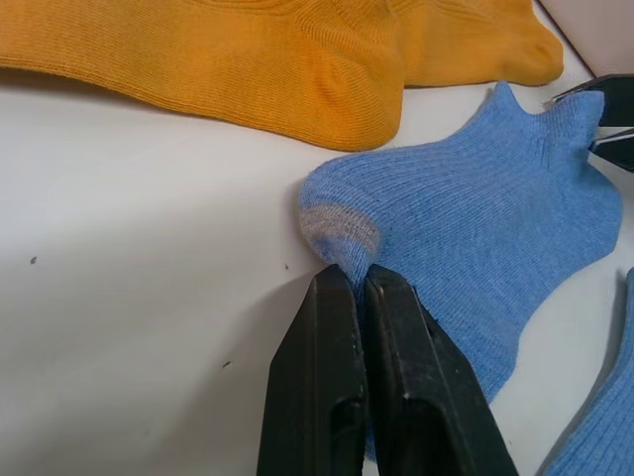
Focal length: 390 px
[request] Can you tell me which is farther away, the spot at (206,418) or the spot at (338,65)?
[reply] the spot at (338,65)
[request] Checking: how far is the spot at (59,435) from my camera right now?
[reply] 71 millimeters
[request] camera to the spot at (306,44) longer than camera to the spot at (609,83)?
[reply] no
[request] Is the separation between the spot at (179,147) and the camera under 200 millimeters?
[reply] yes
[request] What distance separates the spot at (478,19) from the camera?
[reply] 227 millimeters
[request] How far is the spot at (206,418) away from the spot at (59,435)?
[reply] 27 millimeters
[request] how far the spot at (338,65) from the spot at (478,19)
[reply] 147 millimeters
